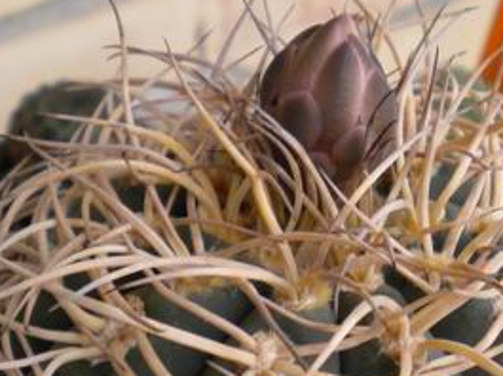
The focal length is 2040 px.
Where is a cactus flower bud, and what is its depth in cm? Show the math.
Location: (331, 95)
Endpoints: (306, 29), (357, 169)
Size in pixels = √((357 - 306)² + (169 - 29)²) = 149 px
Real size ≈ 3.0 cm
Depth = focal length × real size / size in pixels = 2040 × 3.0 / 149 = 41.1 cm
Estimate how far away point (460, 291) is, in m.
0.387
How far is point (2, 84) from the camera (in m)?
0.640
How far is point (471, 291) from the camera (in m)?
0.390
